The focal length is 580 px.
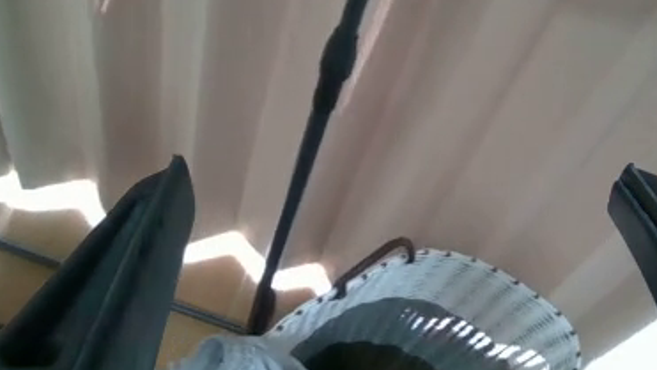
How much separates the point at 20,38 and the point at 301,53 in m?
0.468

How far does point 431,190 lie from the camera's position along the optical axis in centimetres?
100.7

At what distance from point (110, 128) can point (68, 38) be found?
0.650ft

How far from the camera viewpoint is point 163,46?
967 mm

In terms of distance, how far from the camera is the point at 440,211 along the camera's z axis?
3.390 feet

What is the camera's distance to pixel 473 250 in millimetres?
1058

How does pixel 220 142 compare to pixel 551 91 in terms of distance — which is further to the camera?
pixel 220 142

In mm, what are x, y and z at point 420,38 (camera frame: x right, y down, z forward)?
(142, -224, 881)

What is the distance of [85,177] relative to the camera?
1237mm

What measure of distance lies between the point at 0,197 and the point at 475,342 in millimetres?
989

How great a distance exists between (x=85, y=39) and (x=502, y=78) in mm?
673

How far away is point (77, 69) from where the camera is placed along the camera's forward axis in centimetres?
103.6

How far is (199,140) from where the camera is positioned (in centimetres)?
113.2

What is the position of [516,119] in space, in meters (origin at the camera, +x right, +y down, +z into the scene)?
(0.300, -0.104, 0.904)

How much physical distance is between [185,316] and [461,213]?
594 mm

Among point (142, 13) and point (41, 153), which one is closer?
point (142, 13)

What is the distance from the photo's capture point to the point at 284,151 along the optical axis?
1.113 metres

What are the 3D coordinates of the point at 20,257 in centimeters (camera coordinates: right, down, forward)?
(-60.1, 14.4, 115.6)

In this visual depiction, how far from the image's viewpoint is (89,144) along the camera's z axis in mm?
1172

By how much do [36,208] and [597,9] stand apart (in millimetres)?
1112

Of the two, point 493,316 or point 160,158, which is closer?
point 493,316
